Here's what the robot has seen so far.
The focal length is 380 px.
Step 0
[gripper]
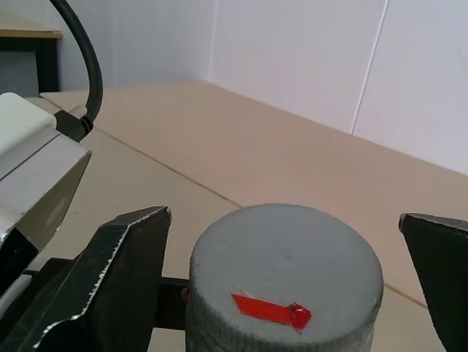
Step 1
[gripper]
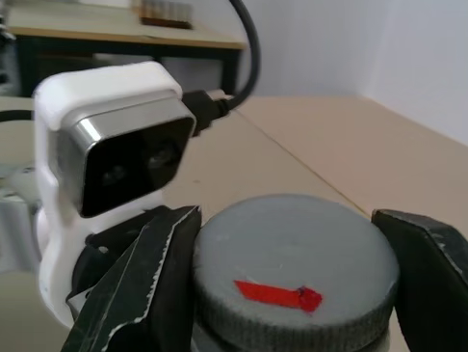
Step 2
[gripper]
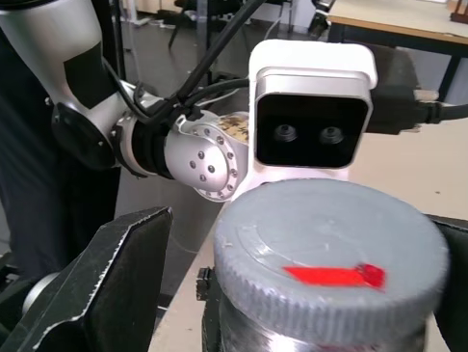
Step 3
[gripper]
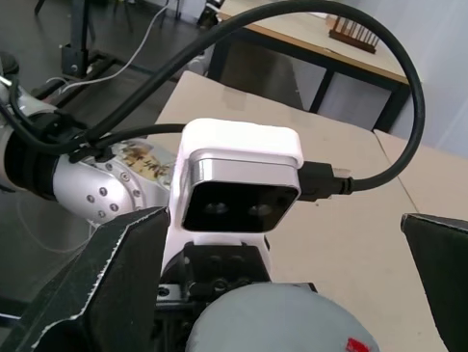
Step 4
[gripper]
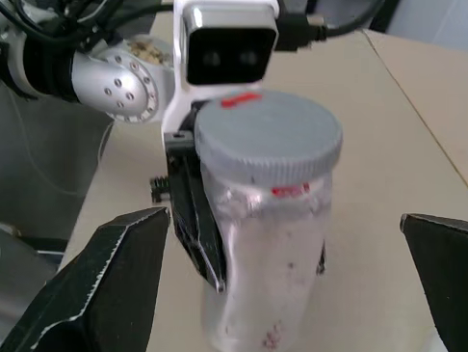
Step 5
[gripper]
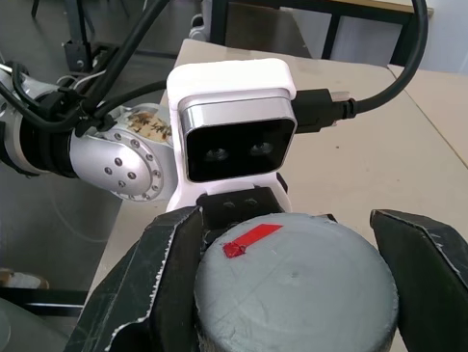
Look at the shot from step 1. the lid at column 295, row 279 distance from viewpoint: 76 mm
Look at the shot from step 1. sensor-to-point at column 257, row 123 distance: 674 mm
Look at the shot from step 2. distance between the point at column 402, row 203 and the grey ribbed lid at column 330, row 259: 29 mm
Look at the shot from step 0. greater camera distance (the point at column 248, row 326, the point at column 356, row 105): the point at column 356, row 105
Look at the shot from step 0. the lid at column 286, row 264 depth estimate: 82 mm
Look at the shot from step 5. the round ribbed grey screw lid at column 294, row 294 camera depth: 80 mm
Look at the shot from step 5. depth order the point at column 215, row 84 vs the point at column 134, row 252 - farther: the point at column 215, row 84
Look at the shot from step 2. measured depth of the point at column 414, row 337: 71 mm
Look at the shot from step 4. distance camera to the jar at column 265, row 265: 137 mm
